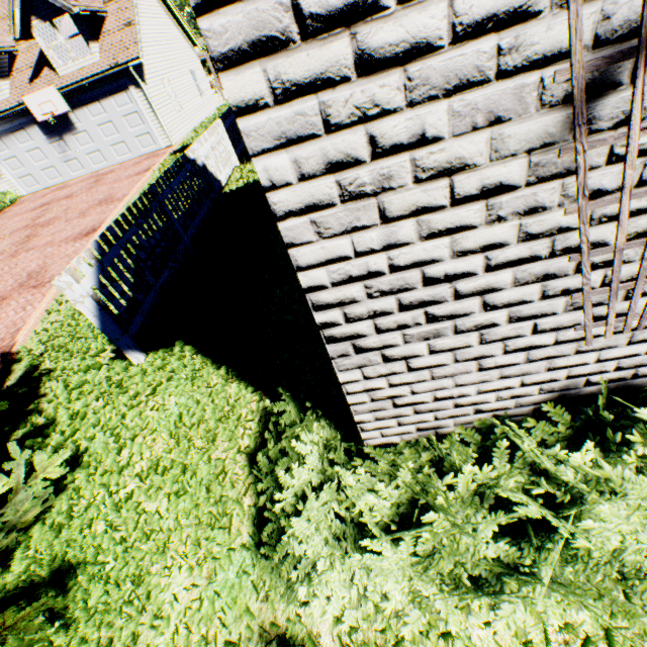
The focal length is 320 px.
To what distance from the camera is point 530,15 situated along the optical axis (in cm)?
85

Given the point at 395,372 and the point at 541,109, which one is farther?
the point at 395,372

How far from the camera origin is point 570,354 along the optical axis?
1.77 metres

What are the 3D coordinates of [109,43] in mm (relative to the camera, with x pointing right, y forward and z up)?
(-9604, 14531, 12556)

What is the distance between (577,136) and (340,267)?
2.90 ft

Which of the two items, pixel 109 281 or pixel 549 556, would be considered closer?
pixel 549 556

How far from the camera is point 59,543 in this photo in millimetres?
3324

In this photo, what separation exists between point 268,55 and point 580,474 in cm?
235

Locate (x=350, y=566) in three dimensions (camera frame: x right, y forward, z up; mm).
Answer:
(175, 2113, -1588)

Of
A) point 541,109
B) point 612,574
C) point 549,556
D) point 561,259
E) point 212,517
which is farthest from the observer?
point 212,517

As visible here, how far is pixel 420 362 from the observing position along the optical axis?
5.88 feet

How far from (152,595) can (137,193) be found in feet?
42.4

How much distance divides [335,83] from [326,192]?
1.03 ft

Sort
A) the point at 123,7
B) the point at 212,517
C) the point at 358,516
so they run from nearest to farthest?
the point at 358,516
the point at 212,517
the point at 123,7

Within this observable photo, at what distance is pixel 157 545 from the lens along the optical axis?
3.02 m

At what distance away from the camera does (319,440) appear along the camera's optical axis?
2.57m

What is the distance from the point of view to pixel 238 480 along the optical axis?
10.3 feet

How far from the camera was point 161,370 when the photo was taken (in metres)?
4.16

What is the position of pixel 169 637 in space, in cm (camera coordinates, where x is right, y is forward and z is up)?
(-128, 268, -260)

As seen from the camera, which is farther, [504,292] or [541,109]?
[504,292]

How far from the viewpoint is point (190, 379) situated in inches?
160

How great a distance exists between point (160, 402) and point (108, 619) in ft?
6.46

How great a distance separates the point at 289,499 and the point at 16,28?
21.4 metres
